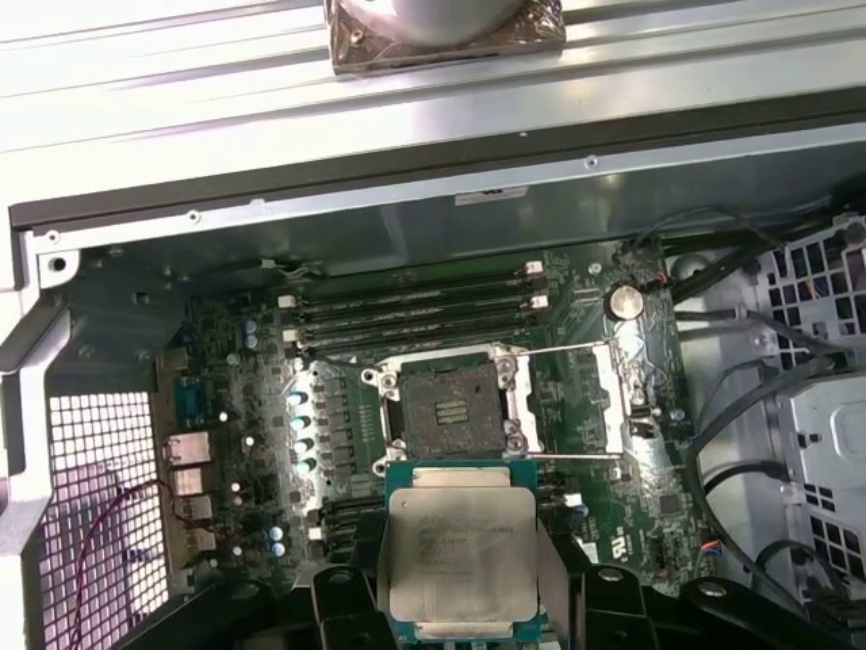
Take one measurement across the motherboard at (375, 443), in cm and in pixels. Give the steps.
Physical span ~ 30.0 cm
Edges: (171, 463), (687, 413)
Apparent span = sqrt((687 - 171)**2 + (463 - 413)**2) = 518 px
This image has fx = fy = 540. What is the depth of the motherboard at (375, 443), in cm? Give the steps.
Distance = focal length * physical span / apparent span = 540 * 30.0 / 518 = 31.3 cm
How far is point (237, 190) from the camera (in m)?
0.18
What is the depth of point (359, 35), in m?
0.36
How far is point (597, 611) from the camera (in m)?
0.10
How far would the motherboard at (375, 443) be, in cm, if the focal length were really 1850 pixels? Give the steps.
Distance = focal length * physical span / apparent span = 1850 * 30.0 / 518 = 107.1 cm
